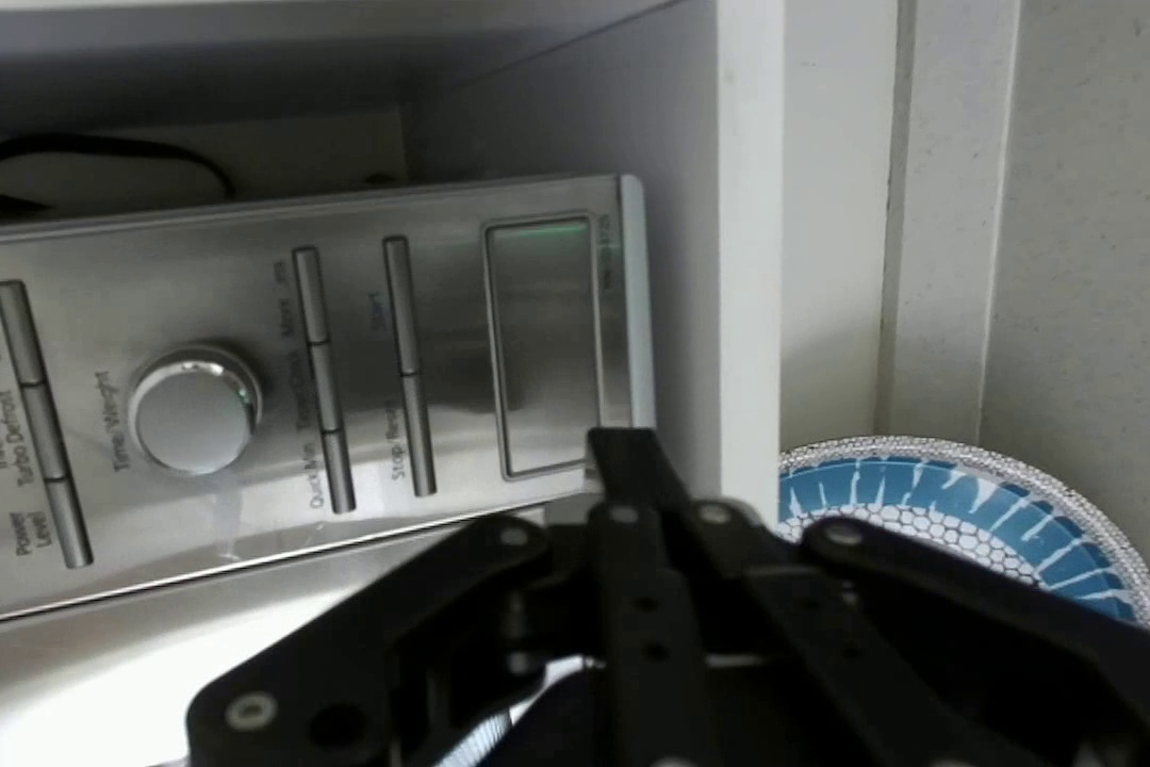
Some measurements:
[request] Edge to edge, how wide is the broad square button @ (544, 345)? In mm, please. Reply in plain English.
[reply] The real width of the broad square button @ (544, 345) is roughly 30 mm.
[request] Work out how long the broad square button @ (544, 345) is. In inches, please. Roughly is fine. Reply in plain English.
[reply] At full length, the broad square button @ (544, 345) measures close to 3 in.
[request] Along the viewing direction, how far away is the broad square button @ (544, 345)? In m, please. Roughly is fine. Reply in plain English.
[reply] Looking through the camera, the broad square button @ (544, 345) is about 0.21 m away.
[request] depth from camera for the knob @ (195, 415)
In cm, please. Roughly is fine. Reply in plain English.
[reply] The knob @ (195, 415) has a depth from the camera of 17 cm.
